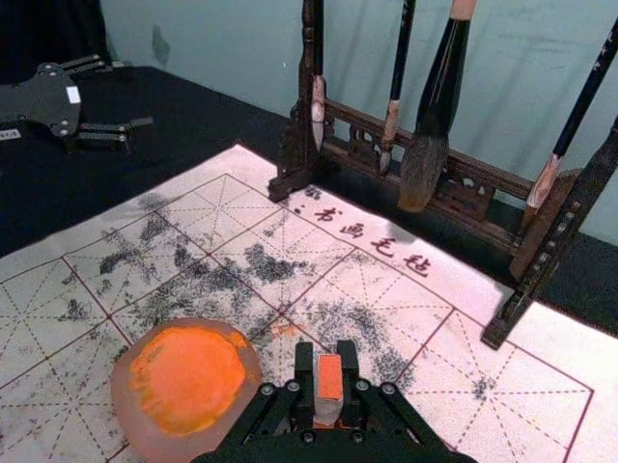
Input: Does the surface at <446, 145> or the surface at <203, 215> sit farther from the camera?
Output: surface at <203, 215>
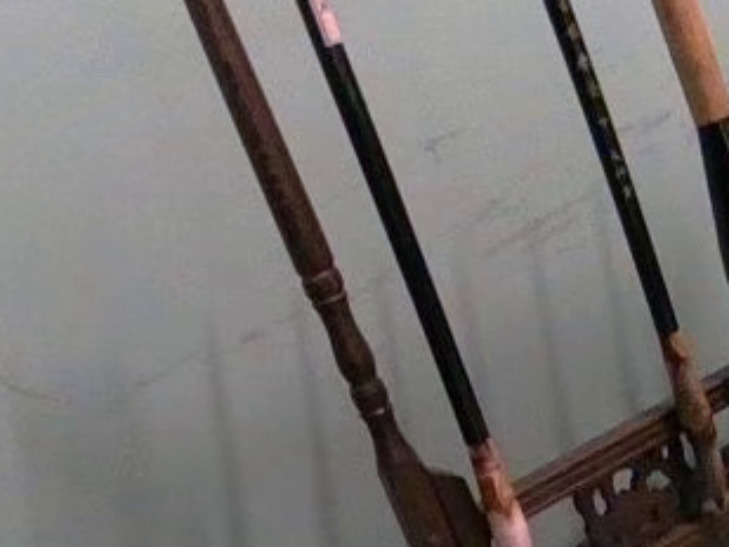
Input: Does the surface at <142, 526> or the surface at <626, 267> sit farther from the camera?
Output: surface at <626, 267>
